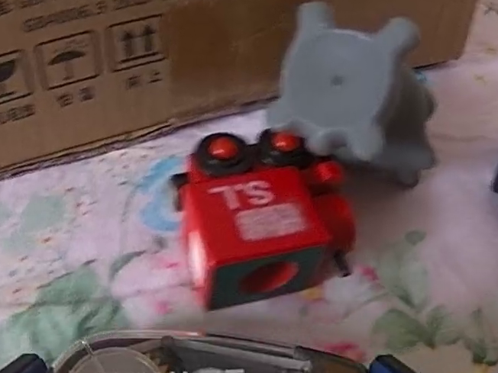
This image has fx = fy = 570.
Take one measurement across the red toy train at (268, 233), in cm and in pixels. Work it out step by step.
Physical size ≈ 4.8 cm
Opposite edges: (248, 143), (282, 294)
Apparent size = √((282 − 248)² + (294 − 143)²) = 155 px
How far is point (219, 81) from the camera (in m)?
0.214
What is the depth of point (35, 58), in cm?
17.5
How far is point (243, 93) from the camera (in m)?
0.222
